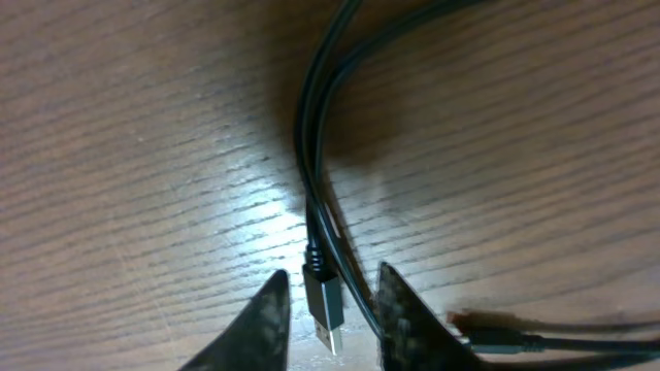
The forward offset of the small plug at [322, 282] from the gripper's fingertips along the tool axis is 1.5 centimetres.
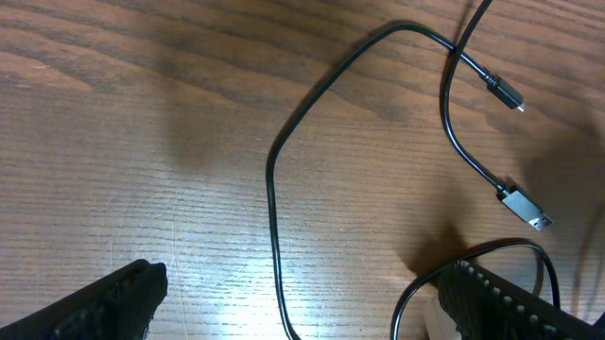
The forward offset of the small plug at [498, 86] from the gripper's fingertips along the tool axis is 13.5 centimetres.
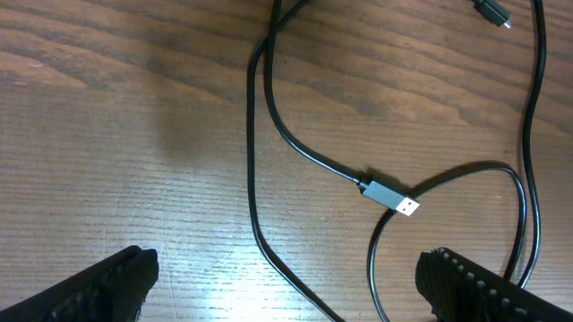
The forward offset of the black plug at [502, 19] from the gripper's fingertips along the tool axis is 14.8 centimetres.
